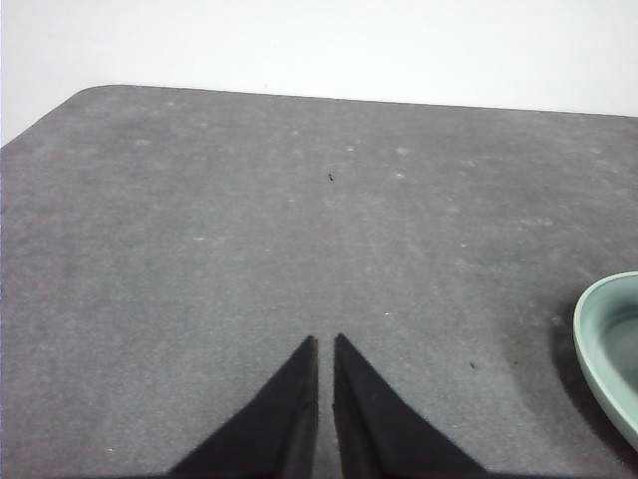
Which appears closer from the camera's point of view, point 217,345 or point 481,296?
point 217,345

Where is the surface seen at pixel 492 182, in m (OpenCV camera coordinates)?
(0.182, -0.063, 0.496)

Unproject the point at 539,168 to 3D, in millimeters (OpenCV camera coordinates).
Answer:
(253, -85, 539)

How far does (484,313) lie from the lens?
315 millimetres

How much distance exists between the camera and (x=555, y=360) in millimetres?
283

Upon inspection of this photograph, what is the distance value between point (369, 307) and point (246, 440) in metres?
0.24

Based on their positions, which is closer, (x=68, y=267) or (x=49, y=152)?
(x=68, y=267)

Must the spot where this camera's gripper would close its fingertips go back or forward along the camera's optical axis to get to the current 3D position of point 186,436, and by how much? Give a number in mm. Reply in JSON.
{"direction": "forward", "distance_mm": 99}

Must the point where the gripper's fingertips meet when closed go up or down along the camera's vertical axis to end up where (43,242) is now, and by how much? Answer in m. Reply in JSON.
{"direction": "up", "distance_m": 0.027}

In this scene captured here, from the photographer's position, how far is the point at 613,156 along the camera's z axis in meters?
0.59

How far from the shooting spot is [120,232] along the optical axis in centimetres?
36.1

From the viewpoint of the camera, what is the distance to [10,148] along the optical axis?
1.543 ft

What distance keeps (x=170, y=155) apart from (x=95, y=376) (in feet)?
0.97

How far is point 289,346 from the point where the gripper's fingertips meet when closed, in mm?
157

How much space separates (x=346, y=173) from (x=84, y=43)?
0.45m

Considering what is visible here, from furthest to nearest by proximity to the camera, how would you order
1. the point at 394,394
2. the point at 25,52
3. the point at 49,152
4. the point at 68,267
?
the point at 25,52, the point at 49,152, the point at 68,267, the point at 394,394

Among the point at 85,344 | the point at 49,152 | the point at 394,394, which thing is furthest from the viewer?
the point at 49,152

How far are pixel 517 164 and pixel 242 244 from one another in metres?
0.36

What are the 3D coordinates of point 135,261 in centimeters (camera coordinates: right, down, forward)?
(-14.0, 1.6, 33.2)

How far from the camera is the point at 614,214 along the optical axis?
0.46 m

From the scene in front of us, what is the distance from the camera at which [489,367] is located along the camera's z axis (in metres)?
0.27

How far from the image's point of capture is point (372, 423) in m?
0.08

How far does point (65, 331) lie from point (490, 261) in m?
0.31

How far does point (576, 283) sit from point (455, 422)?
0.590ft

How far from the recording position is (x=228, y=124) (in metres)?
0.58

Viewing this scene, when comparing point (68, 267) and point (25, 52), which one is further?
point (25, 52)

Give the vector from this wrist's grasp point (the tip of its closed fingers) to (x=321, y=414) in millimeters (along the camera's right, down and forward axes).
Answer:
(-4, 62, 114)
